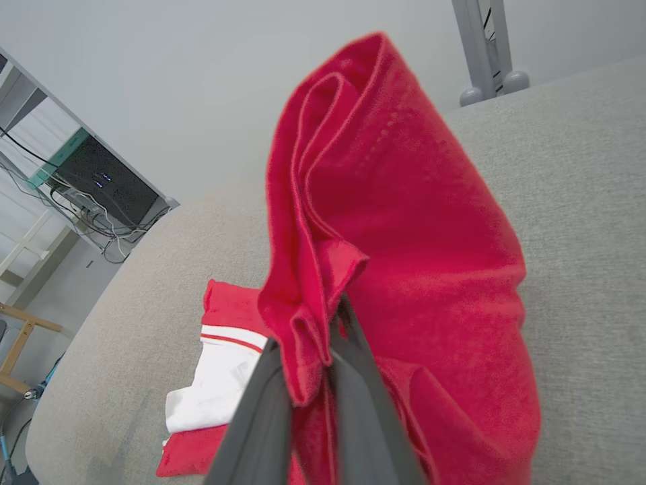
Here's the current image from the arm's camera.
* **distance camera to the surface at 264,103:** 30 inches
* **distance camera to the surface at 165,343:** 14 inches
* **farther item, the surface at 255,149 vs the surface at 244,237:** the surface at 255,149
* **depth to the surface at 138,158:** 40 inches
